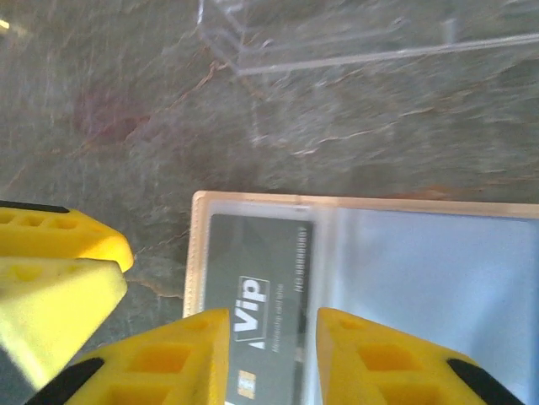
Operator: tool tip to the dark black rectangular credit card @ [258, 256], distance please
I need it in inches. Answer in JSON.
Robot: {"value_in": 2.4}
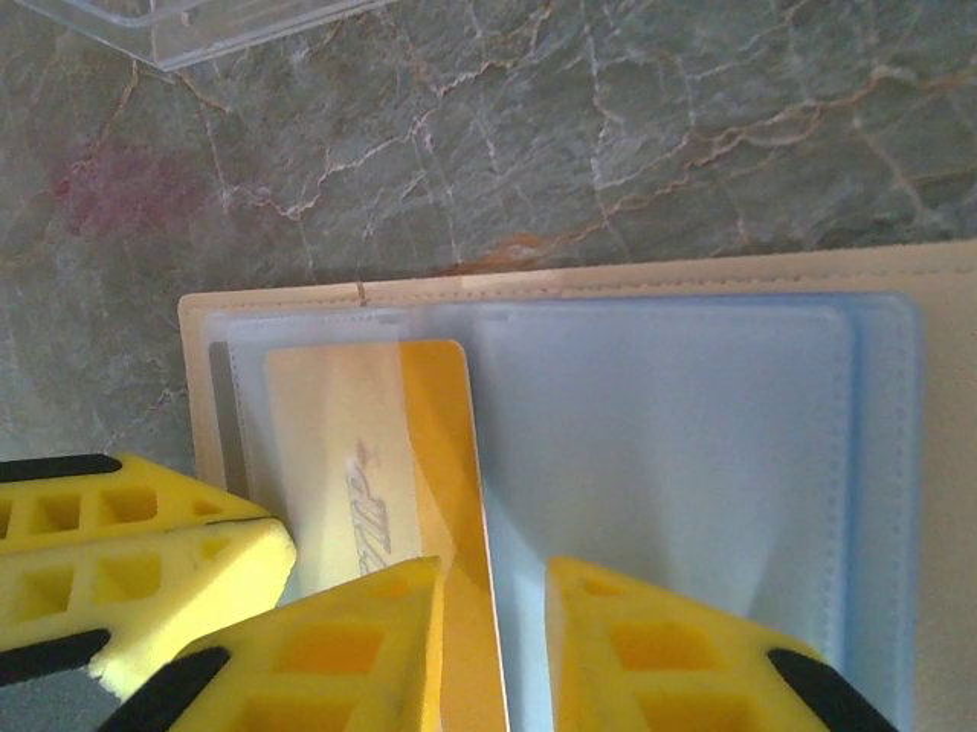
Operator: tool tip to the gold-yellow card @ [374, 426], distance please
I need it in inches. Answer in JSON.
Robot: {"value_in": 1.5}
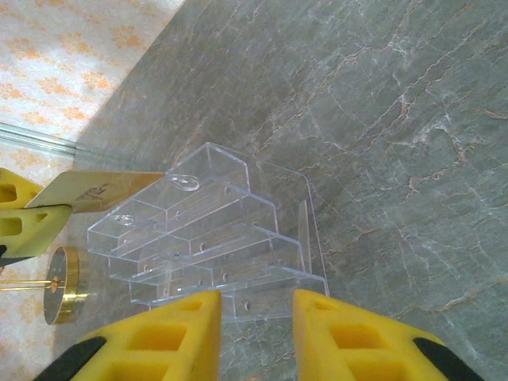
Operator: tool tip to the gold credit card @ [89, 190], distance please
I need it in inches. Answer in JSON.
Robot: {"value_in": 5.3}
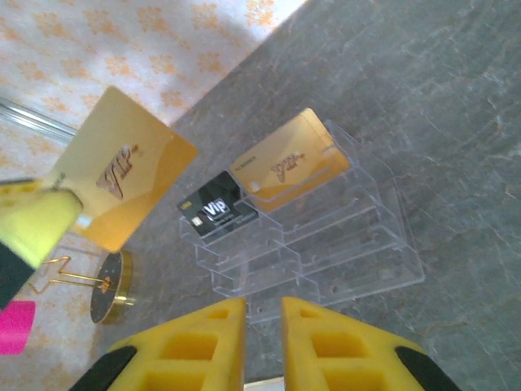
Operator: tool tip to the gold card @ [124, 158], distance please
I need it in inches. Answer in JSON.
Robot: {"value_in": 4.7}
